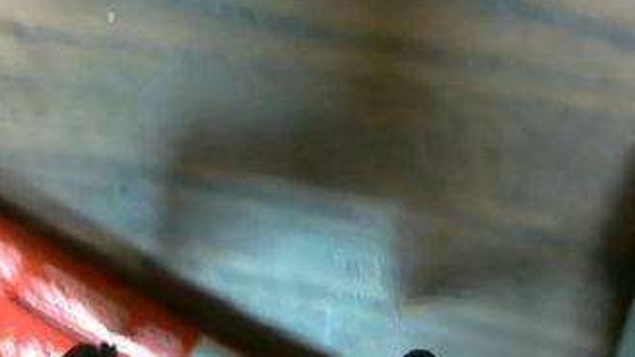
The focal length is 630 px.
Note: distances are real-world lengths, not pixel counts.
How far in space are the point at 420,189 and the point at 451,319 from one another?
0.082 ft

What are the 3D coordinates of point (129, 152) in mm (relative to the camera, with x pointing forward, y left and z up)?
(103, 32, 4)

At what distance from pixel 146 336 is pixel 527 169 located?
0.07 meters

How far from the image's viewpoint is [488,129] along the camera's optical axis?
0.324ft

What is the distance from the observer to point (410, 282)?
11.0 centimetres

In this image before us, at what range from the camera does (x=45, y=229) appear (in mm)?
110

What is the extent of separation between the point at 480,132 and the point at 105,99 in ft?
0.20

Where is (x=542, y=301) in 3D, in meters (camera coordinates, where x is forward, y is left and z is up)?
(0.110, -0.037, -0.020)

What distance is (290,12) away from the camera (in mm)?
93

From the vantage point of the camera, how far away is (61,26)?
95mm

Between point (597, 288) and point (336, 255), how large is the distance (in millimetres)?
43

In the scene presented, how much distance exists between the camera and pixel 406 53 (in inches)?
3.73

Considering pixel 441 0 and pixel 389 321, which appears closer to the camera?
pixel 441 0

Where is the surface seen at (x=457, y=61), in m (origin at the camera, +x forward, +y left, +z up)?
(0.095, -0.020, 0.017)

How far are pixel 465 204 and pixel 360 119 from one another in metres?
0.02

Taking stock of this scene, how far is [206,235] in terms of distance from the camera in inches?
4.26

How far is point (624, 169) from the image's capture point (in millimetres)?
100

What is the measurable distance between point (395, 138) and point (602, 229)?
1.42 inches

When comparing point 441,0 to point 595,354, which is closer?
point 441,0

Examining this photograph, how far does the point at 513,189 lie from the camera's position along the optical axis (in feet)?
0.34
